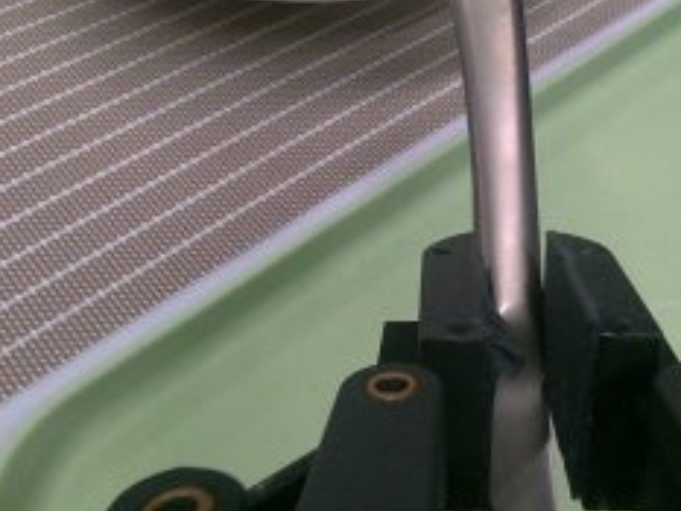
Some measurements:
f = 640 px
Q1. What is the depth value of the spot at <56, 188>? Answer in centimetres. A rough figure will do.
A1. 21 cm.

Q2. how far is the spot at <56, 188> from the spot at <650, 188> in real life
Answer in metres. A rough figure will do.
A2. 0.19 m.

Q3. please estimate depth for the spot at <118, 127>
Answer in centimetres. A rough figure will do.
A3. 22 cm.

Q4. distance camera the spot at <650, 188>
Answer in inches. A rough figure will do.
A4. 8 in.

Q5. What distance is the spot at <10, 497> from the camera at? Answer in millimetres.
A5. 149 mm.

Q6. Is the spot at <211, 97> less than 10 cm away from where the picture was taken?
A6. Nope.

